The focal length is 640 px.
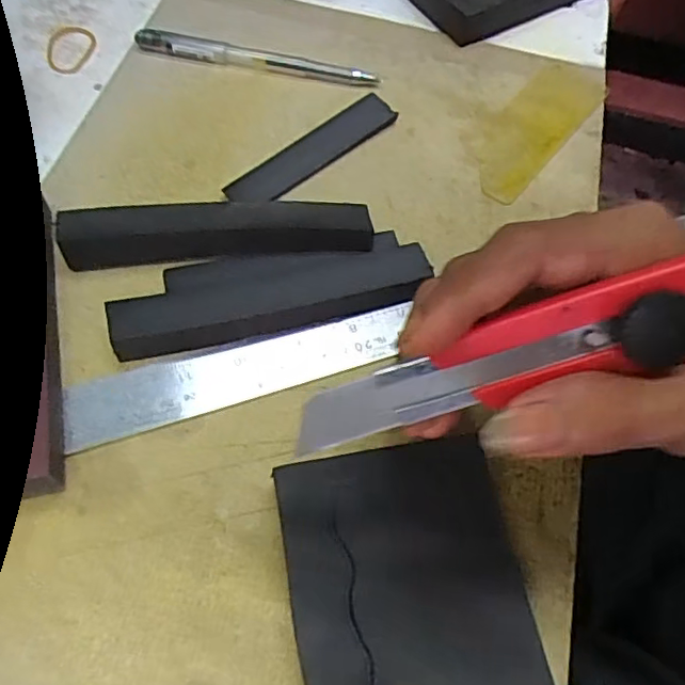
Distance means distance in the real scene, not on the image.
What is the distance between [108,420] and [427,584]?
0.143 m

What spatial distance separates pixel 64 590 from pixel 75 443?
0.056m

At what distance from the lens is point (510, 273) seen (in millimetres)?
170

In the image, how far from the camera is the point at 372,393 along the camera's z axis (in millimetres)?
185

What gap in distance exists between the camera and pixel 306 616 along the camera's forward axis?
21.5 centimetres

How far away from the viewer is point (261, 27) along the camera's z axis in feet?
1.345

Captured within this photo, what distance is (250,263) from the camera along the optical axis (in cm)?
30.3

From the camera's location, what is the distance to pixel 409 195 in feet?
1.118

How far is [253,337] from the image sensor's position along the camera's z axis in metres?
0.287

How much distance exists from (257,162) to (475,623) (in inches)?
9.77

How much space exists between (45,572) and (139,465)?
5.0cm

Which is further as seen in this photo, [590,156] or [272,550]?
[590,156]

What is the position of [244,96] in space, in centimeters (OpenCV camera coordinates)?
(-5.7, -14.4, 37.3)

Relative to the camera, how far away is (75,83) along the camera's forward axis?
37.1 centimetres

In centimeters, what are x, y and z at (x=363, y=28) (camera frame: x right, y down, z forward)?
(1.4, -20.5, 41.5)

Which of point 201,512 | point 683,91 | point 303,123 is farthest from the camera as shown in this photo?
point 683,91

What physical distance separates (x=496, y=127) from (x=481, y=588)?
0.260 meters

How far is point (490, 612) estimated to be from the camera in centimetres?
21.6

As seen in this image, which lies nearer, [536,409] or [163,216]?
[536,409]

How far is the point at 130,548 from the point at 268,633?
61mm

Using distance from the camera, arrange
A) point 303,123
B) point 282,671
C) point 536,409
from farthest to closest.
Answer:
point 303,123
point 282,671
point 536,409

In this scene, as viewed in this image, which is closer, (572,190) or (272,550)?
(272,550)

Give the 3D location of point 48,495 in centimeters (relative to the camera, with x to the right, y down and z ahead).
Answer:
(-11.4, 6.0, 24.7)
